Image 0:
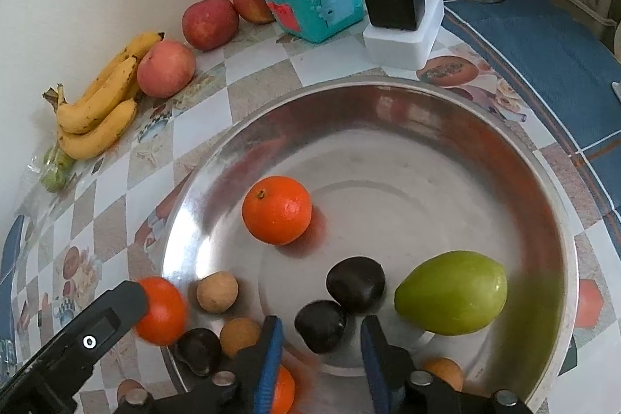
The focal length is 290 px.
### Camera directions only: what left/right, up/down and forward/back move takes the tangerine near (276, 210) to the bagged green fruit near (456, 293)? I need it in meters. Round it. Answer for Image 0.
right by 0.08, down by 0.04, back by 0.04

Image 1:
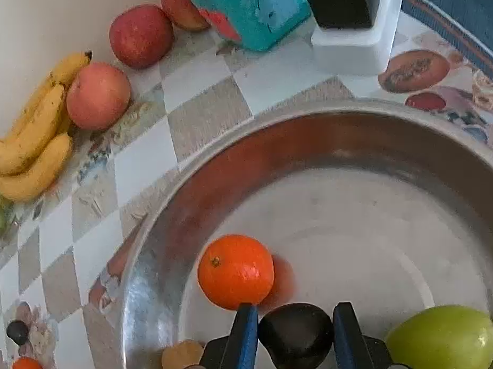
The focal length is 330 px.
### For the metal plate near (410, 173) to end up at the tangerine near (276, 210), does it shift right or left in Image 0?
left

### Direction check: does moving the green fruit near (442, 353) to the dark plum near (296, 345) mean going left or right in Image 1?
left

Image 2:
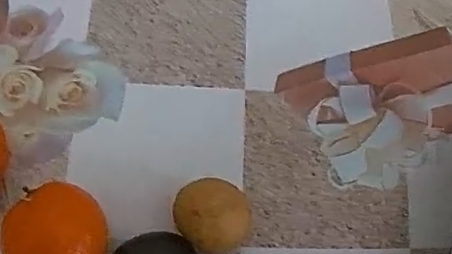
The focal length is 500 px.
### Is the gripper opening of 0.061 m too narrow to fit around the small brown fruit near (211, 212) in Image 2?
No

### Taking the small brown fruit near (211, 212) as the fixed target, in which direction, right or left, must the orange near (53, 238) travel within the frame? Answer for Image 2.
right

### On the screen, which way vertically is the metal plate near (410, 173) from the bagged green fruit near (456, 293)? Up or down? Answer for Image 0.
up

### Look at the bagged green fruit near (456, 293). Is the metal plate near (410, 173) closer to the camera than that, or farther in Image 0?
farther

